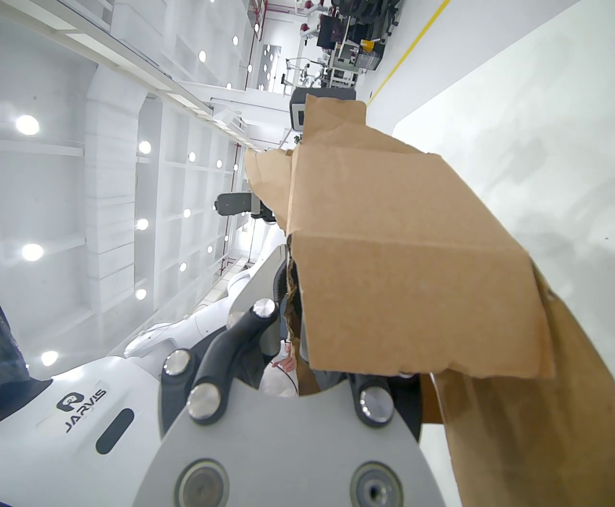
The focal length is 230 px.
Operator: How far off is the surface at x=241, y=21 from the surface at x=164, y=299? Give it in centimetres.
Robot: Roughly 696 cm.
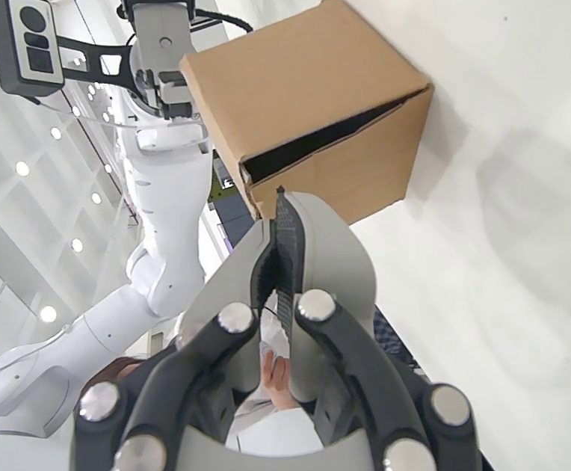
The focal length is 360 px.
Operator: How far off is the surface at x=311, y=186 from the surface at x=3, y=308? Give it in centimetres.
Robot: Roughly 548 cm.
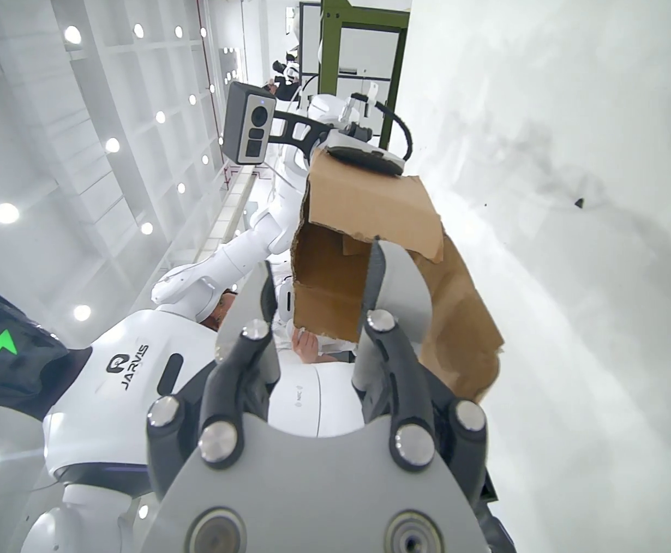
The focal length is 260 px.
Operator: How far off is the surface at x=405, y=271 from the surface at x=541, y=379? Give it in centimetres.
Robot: Roughly 24 cm.
